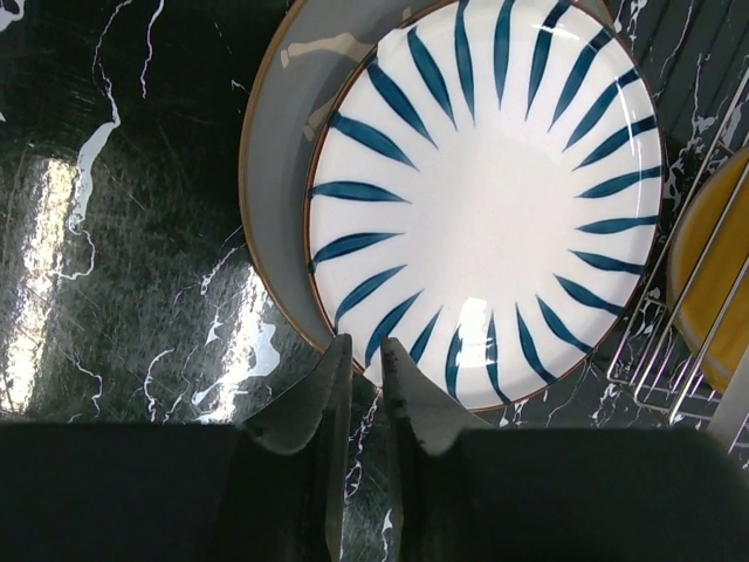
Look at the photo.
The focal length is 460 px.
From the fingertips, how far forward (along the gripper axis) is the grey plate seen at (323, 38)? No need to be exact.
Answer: 0.10 m.
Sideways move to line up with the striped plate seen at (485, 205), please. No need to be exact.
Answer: 0.06 m to the right.
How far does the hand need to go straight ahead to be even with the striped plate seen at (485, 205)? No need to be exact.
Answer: 0.10 m.
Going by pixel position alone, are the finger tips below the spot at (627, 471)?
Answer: No.
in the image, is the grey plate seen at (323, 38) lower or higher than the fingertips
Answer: Higher.
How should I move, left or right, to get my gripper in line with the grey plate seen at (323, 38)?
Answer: Left.
